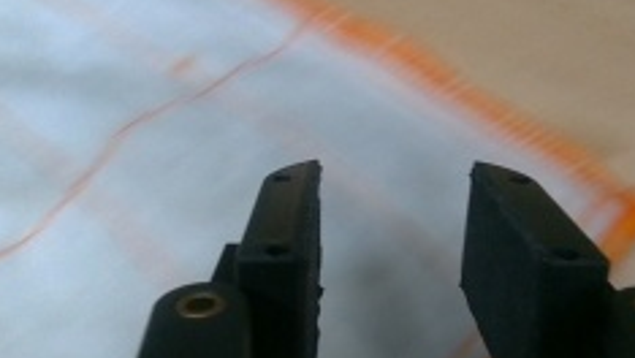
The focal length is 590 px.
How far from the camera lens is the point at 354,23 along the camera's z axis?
173 millimetres

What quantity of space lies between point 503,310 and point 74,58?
140 mm

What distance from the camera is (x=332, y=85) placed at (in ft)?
0.533

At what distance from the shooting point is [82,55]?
170 millimetres

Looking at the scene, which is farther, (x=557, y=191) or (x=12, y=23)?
(x=12, y=23)

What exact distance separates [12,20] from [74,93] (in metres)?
0.036

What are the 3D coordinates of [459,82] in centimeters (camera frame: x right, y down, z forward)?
(3.9, -2.7, 16.2)

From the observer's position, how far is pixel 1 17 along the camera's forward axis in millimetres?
178

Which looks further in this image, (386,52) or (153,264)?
(386,52)

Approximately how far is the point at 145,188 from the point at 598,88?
0.406 feet

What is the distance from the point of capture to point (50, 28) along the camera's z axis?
175mm

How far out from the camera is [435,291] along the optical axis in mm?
135

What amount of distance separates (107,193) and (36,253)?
0.021m

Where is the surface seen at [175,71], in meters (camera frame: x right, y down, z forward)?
(-0.040, -0.030, 0.167)

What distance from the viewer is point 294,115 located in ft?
0.520

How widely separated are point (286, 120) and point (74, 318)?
0.070m

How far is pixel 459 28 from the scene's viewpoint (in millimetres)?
171

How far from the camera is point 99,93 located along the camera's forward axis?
164 millimetres

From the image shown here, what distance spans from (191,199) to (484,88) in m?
0.084

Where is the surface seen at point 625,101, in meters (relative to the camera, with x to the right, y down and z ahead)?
(0.084, -0.021, 0.157)
